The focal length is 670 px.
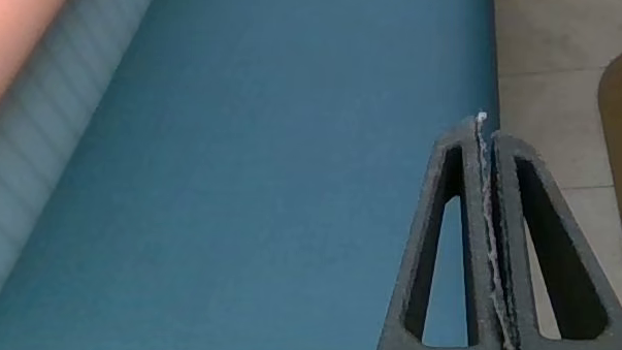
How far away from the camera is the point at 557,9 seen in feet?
4.976

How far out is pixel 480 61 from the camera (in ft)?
2.508

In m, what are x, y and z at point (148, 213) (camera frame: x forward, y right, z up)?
(0.731, -0.162, -0.039)

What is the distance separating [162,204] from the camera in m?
0.735

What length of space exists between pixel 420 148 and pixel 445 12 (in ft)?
0.762

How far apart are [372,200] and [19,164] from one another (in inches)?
14.70

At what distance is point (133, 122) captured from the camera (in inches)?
33.36

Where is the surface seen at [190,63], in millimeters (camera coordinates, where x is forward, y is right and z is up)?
(906, -149, 143)

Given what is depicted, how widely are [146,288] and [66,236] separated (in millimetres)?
129

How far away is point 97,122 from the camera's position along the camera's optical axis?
0.867m

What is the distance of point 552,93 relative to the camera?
4.406 feet

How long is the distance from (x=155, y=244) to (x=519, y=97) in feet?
2.986

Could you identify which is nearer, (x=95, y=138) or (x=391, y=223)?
(x=391, y=223)

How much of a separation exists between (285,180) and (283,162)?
2.5 centimetres

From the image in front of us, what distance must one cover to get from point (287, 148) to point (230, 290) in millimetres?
179

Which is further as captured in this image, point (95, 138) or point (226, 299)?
point (95, 138)

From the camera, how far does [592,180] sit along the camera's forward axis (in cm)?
116.9

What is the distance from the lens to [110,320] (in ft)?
2.130

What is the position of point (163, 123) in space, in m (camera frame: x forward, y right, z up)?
(0.832, -0.167, 0.061)

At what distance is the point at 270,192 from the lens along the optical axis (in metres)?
0.705
